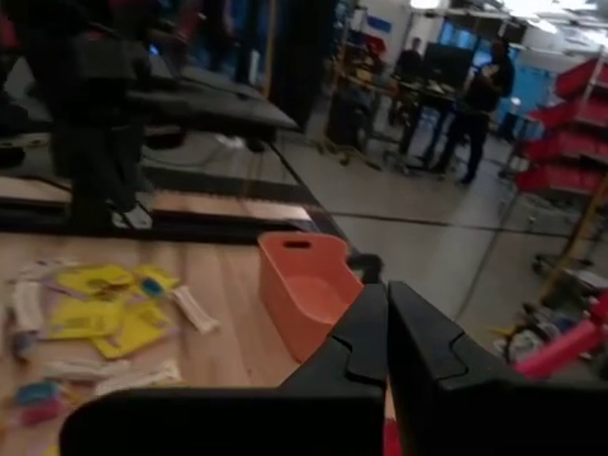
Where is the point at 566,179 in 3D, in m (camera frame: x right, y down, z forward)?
(2.514, -0.466, 3.731)

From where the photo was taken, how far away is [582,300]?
265.5 centimetres

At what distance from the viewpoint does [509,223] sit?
401.2 centimetres

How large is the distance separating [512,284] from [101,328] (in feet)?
9.598

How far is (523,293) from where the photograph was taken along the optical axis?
2733 mm

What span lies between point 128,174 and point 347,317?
14.07 inches

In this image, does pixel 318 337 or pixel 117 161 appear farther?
pixel 318 337

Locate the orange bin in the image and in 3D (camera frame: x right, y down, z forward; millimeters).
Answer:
[305,285], at (4, 89, 638)

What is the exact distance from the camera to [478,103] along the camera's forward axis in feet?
14.521

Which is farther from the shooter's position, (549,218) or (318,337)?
(549,218)

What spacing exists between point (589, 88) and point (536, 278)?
1.810m

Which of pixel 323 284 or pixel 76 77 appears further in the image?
pixel 323 284

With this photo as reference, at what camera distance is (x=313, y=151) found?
186.69 inches

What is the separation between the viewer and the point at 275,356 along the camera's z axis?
1.622ft

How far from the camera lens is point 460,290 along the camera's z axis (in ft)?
8.428

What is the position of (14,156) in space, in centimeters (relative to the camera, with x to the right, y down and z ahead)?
(-24.6, -6.1, 36.8)

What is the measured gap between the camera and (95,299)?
1.620 ft

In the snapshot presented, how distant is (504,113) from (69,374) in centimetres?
542.7
